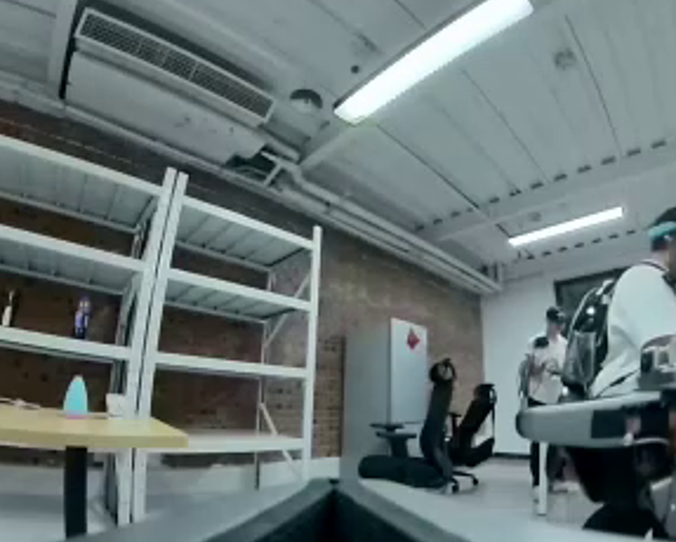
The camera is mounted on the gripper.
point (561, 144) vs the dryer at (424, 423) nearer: Not in frame
table position in the image: (74, 434)
distance from camera to point (267, 189): 10 feet
